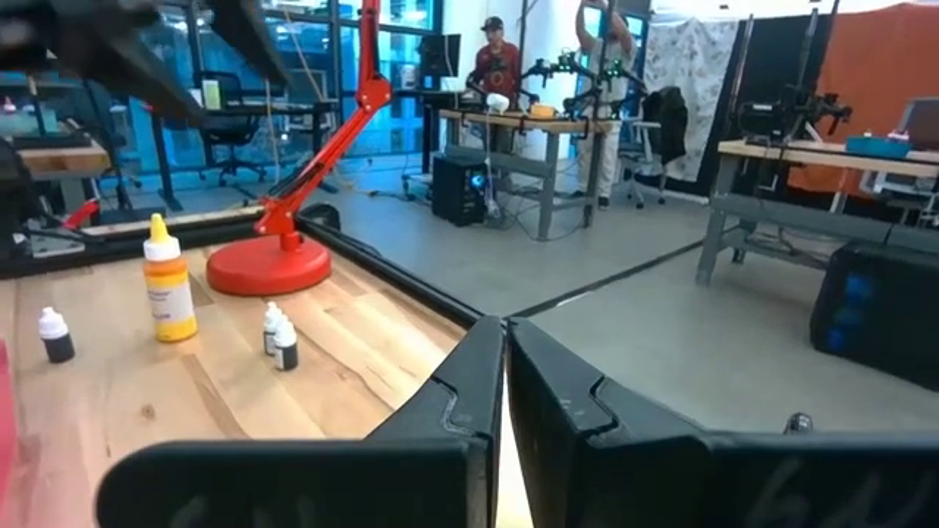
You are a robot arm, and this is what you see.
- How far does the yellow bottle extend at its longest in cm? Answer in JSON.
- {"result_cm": 11.9}
